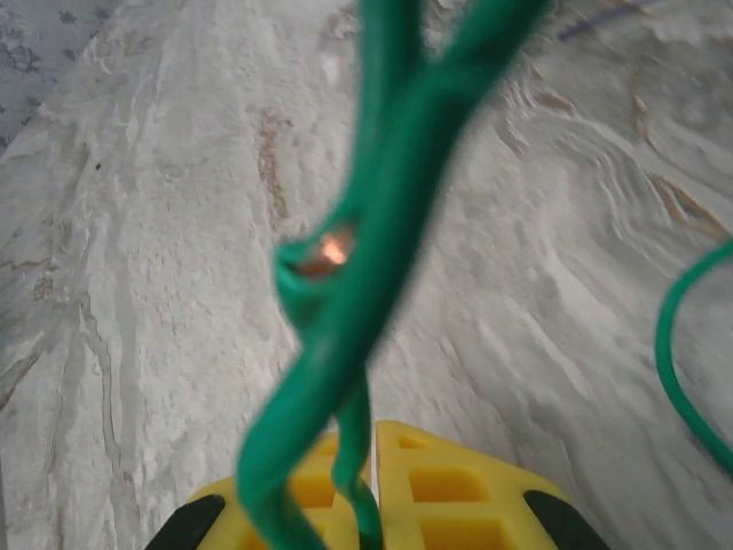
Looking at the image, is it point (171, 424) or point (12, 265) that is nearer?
point (171, 424)

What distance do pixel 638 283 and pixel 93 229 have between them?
0.276 m

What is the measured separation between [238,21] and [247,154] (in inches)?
4.51

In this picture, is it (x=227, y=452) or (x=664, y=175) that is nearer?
(x=664, y=175)

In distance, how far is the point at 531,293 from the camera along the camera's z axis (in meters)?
0.119

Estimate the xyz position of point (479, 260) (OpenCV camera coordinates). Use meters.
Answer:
(0.032, -0.004, 0.130)

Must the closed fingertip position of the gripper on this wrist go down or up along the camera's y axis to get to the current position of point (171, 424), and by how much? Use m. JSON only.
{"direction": "down", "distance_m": 0.021}

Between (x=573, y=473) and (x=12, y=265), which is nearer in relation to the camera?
(x=573, y=473)

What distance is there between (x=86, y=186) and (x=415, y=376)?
271mm

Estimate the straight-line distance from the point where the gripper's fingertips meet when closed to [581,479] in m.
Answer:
0.047

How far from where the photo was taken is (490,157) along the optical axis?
0.463ft

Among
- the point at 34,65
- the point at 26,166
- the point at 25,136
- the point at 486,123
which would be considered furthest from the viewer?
the point at 34,65

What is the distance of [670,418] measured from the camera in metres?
0.094

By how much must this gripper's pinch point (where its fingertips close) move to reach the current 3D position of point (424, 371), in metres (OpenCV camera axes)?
(0.015, -0.008, 0.033)

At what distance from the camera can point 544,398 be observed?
0.354 feet

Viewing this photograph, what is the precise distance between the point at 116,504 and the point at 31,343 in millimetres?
134

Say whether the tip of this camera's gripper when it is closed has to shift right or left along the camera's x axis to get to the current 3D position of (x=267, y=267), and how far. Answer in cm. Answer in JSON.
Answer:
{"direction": "left", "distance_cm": 4.0}

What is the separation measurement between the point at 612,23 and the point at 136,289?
0.220 meters

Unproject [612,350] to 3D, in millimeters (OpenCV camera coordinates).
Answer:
(57, 18, 104)

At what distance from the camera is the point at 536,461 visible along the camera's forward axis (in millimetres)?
104

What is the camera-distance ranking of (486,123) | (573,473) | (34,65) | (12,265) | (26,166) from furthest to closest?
(34,65)
(26,166)
(12,265)
(486,123)
(573,473)

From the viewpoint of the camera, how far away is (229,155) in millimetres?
217

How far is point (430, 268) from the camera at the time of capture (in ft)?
0.451

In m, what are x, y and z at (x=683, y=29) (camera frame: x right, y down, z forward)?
(0.089, -0.069, 0.125)

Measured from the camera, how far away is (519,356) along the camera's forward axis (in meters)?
0.114

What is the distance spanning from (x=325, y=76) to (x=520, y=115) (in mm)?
98

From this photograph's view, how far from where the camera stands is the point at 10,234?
0.327 m
